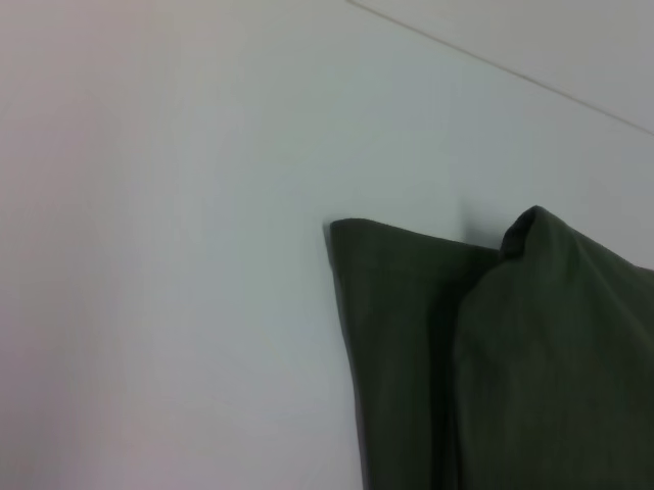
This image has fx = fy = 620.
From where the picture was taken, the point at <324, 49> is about 284mm away.
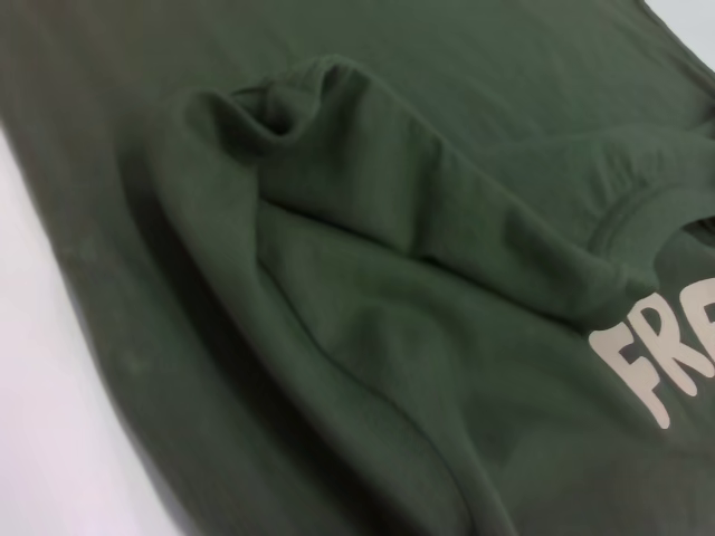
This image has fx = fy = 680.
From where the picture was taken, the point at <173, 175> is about 217mm away.
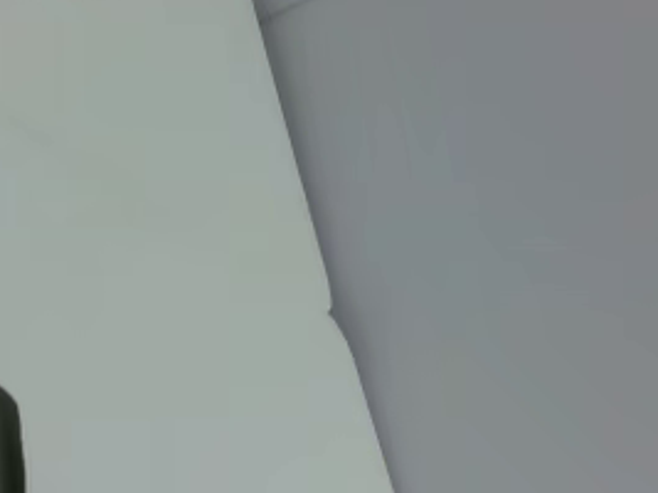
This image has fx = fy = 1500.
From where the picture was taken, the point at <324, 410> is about 747mm away.
